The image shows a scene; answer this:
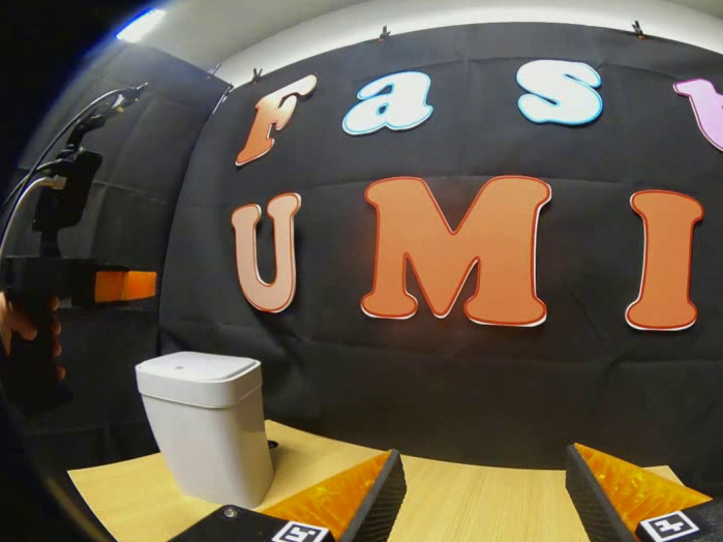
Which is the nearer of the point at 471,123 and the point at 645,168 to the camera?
the point at 645,168

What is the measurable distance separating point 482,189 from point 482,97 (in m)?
0.27

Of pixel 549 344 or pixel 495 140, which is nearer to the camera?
pixel 549 344

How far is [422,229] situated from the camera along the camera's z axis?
618mm

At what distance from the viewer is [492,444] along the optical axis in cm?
56.6

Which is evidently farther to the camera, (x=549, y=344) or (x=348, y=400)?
(x=348, y=400)

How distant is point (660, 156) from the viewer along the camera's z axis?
1.333 ft

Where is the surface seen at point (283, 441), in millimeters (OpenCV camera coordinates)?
(-237, 477, 746)

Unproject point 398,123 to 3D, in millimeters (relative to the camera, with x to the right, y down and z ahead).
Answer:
(59, -385, 696)

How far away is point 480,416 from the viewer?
1.889ft

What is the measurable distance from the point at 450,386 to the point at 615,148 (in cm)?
63.7

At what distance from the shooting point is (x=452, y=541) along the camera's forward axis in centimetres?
34.0

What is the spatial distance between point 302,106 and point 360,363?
81.3cm

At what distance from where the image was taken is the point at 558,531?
0.30 m

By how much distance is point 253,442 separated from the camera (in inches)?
20.09

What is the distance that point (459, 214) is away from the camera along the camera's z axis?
58.7cm

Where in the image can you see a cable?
[27,187]

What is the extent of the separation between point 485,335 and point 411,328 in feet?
0.49
